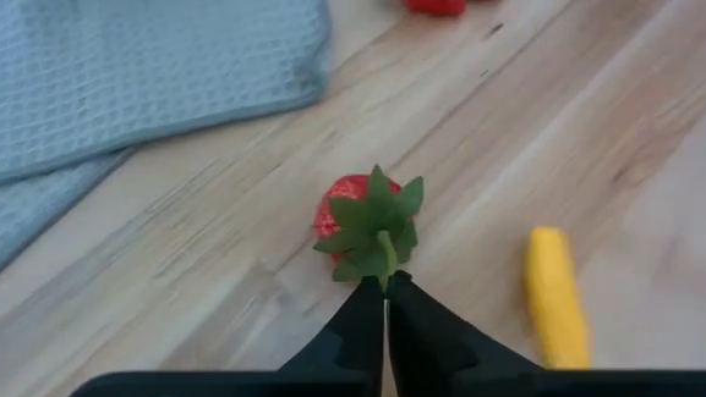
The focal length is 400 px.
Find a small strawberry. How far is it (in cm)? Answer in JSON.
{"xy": [364, 225], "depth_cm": 13.0}
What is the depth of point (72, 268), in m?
0.142
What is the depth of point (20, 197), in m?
0.151
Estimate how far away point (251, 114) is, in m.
0.165
